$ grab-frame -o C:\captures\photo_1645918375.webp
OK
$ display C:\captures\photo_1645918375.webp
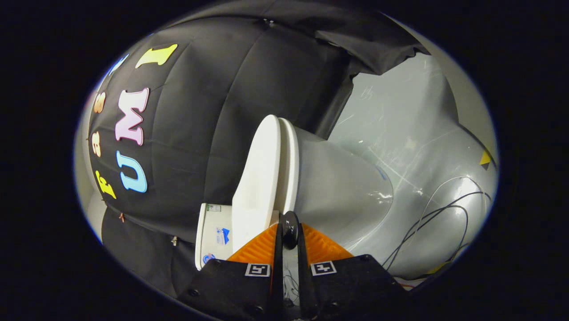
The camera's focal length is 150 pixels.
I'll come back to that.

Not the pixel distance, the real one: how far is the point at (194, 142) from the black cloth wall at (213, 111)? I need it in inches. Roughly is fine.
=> 8 in
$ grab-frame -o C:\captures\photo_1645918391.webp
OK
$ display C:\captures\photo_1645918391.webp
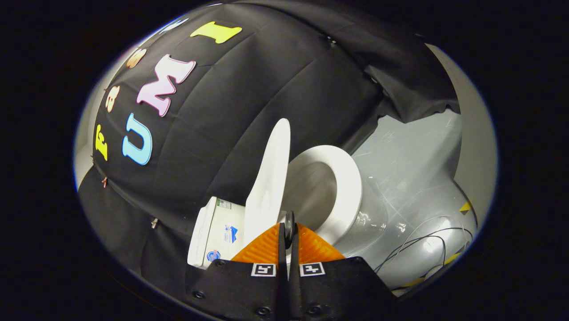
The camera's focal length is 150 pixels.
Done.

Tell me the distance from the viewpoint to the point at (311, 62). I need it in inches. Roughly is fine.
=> 22 in
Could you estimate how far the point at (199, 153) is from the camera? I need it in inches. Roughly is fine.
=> 27 in
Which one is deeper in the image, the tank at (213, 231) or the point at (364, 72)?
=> The point at (364, 72)
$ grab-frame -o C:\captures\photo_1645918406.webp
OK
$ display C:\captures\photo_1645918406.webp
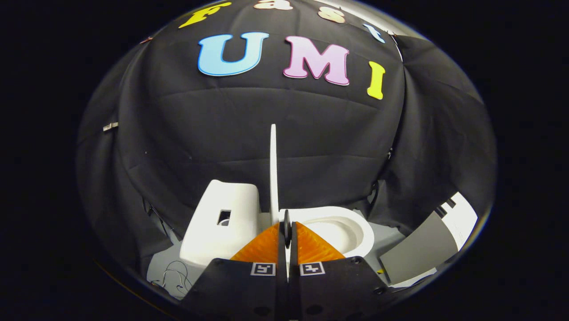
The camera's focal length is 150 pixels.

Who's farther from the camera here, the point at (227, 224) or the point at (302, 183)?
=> The point at (302, 183)
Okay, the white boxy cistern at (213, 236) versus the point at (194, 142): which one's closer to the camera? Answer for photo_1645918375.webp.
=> The white boxy cistern at (213, 236)
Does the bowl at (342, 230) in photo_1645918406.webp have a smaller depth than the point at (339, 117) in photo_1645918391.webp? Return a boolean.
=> True
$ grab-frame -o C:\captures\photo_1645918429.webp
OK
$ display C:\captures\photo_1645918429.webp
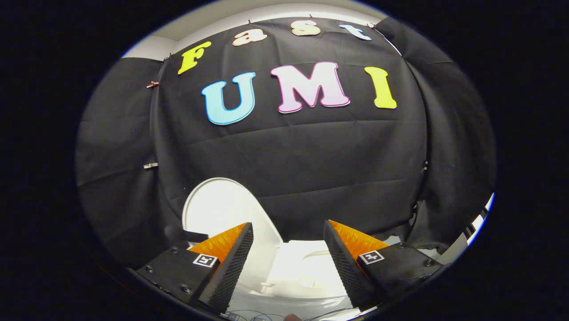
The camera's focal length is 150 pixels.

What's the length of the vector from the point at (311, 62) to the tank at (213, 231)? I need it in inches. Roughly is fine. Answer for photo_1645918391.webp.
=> 38 in
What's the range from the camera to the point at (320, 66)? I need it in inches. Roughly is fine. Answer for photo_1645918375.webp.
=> 23 in
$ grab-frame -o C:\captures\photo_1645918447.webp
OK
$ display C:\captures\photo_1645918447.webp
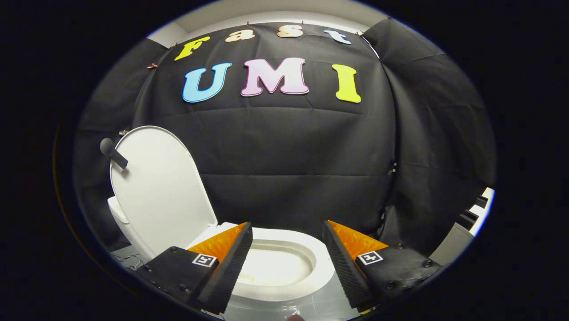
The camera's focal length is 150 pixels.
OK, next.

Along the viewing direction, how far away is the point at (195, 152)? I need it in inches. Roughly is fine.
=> 27 in
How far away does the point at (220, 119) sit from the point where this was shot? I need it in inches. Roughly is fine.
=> 26 in
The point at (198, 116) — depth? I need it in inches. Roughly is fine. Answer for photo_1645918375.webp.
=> 22 in
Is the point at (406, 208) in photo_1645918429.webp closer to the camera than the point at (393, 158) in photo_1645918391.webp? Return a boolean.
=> False
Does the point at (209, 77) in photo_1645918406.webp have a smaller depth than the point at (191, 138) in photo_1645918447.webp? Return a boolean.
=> True
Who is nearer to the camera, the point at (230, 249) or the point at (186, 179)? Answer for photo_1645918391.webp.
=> The point at (230, 249)
